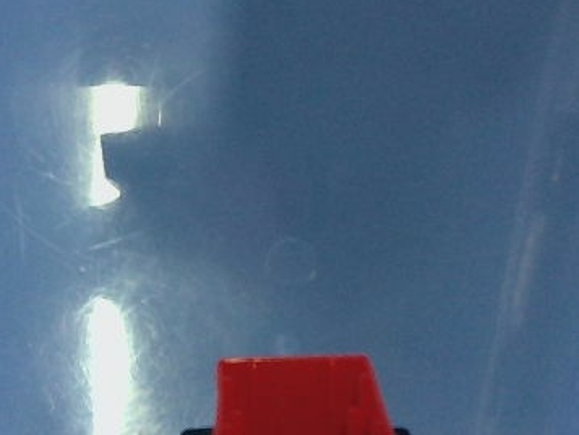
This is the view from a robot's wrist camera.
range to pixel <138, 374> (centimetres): 26.1
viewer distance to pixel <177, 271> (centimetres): 25.0
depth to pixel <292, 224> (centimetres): 24.9
